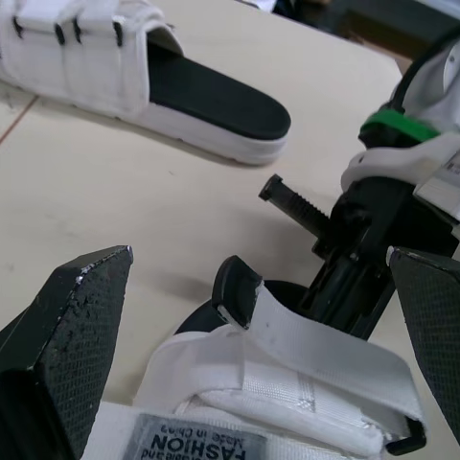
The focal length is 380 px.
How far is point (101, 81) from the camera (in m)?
0.26
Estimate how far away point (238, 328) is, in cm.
12.3
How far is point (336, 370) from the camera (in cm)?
13.4
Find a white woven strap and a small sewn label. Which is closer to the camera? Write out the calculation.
White woven strap: at (76, 52), depth ≈ 24.6 cm
Small sewn label: at (159, 438), depth ≈ 10.8 cm
Comparison: 10.8 < 24.6
Closer to the camera: small sewn label
